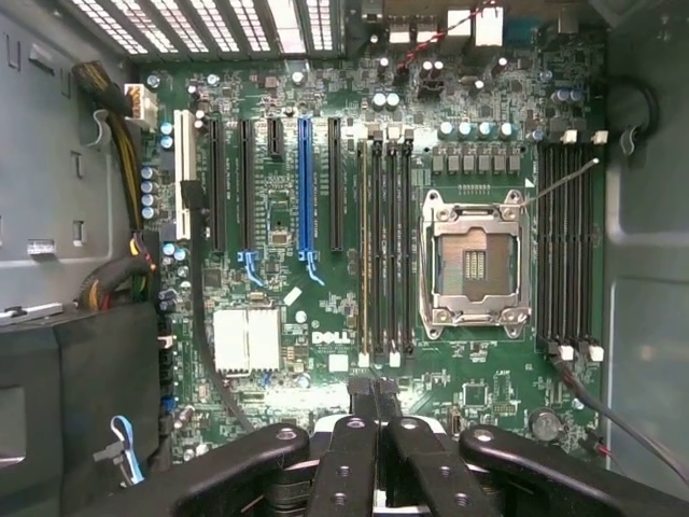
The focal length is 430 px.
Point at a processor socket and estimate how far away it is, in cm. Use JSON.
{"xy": [475, 247], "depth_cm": 29.3}
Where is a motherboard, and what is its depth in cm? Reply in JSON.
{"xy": [381, 237], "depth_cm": 29.4}
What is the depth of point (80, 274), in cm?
24.0
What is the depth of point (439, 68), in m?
0.280
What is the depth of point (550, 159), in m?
0.291
